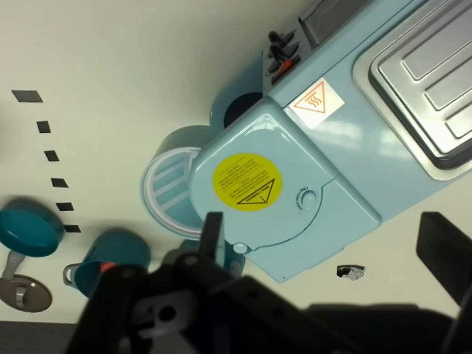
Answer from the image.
If this photo were flipped horizontally, left to right, would the yellow sticker seen at (246, 177) be on the right or left side of the lid seen at (165, 176)?
left
If a scanner bar swept this photo starting at its right side, which would it pass over sooner, the lid seen at (165, 176) or the yellow sticker seen at (246, 177)?
the yellow sticker
